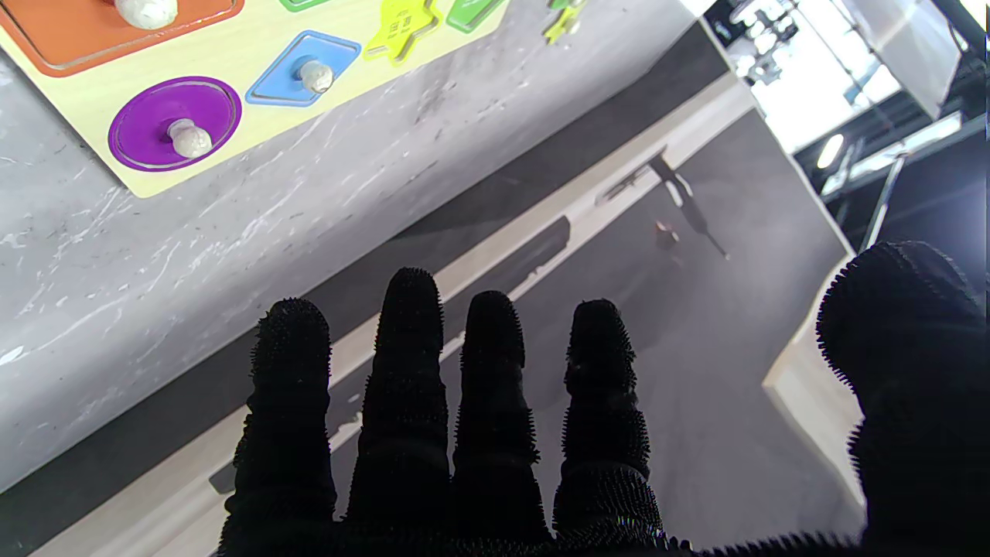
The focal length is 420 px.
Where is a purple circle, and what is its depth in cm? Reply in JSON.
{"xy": [174, 124], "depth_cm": 16.1}
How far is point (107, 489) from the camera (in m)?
0.373
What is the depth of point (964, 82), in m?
3.005
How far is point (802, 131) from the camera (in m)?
3.537
